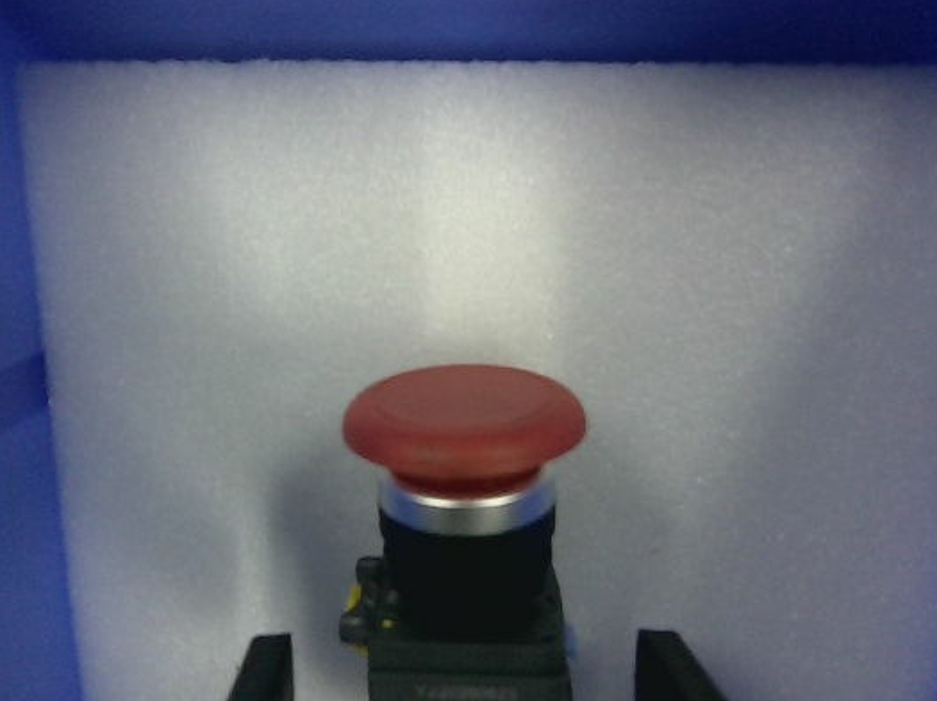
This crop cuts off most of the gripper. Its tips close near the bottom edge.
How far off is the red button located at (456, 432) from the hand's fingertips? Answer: ~58 millimetres
